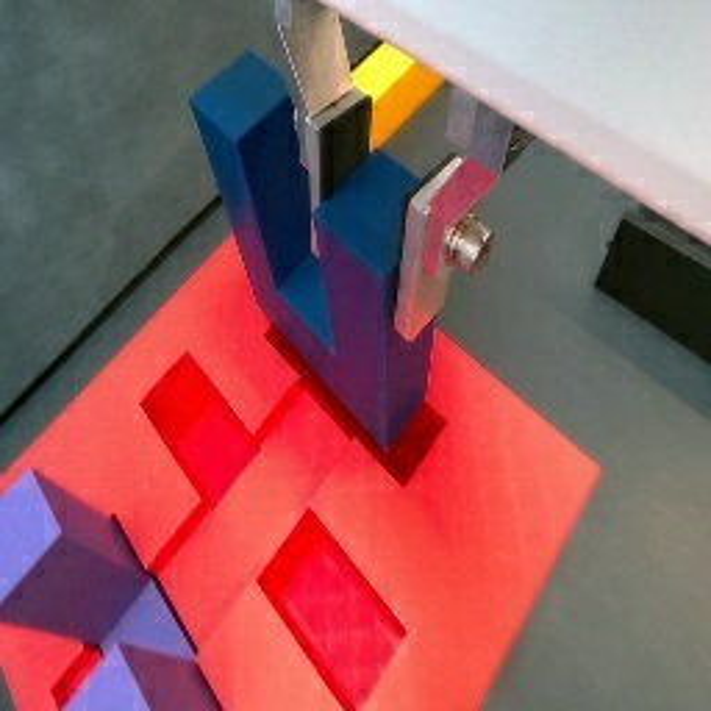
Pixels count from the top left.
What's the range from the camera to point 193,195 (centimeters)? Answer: approx. 36.3 centimetres
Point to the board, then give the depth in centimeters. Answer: 487,529, 19.1 centimetres
